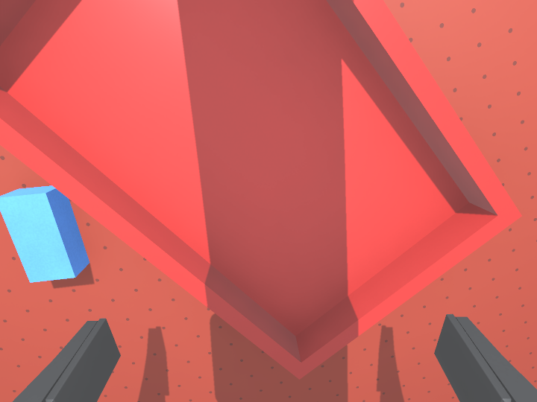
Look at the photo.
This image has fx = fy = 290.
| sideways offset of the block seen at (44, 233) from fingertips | 87 millimeters left. |
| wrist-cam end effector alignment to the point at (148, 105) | 47 millimeters left, then 64 millimeters up. |
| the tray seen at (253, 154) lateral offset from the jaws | 8 millimeters left. |
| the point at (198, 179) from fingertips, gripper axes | 30 millimeters left, then 36 millimeters up, then 43 millimeters forward. |
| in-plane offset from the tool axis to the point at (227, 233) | 20 millimeters left, then 12 millimeters up. |
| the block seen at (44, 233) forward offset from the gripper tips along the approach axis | 27 millimeters. |
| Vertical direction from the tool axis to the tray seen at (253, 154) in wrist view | Up. |
